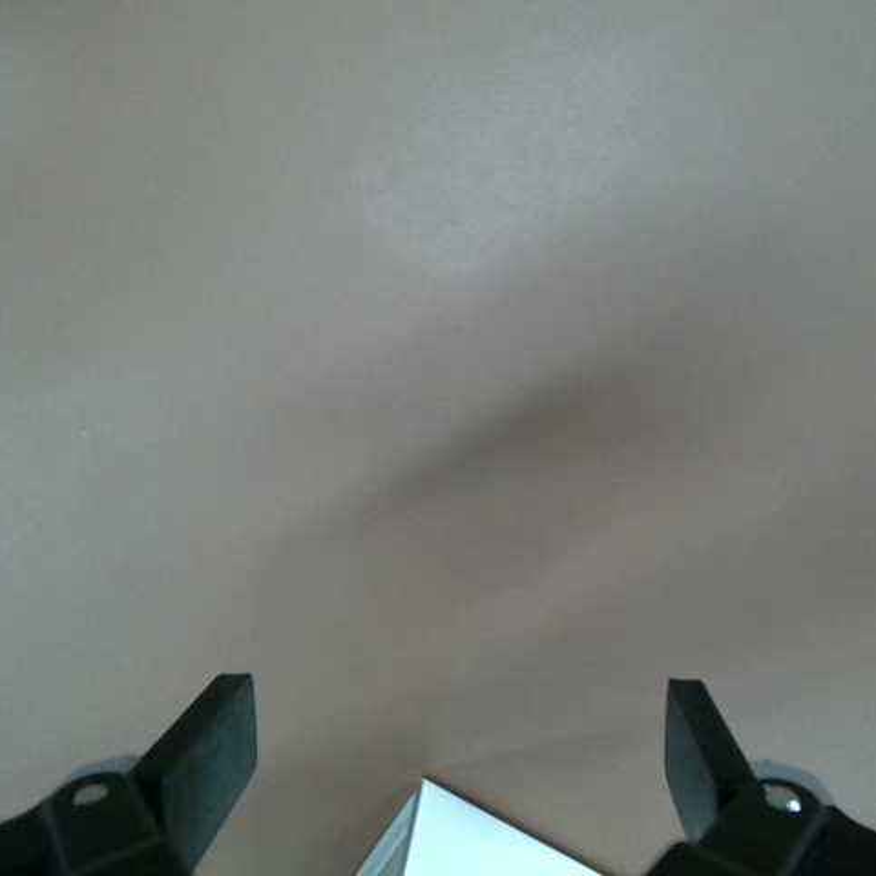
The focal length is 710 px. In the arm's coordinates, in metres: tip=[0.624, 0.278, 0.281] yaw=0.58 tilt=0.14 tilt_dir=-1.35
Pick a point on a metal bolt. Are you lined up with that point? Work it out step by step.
Metal bolt: pixel (783, 798)
Spot straight below the gripper: (514, 423)
Error right in the image ≈ 0.053 m
Error up in the image ≈ 0.021 m (measured parallel to the ground, though from here the point appears below the landing spot)
Image right, in the arm's axes = (cos(yaw), sin(yaw)) = (cos(0.58), sin(0.58)) = (0.836, 0.548)
Image up, in the arm's axes = (-sin(yaw), cos(yaw)) = (-0.548, 0.836)
Move = error right × image right + error up × image up = 0.053 × (0.836, 0.548) + 0.021 × (-0.548, 0.836) = (0.033, 0.047) m
New position = tip + move = (0.624, 0.278) + (0.033, 0.047) = (0.657, 0.325) m
Length of the move = √(0.033² + 0.047²) = 0.057 m
Lined up (within 0.02 m)? 0.057 ≥ 0.02, so no
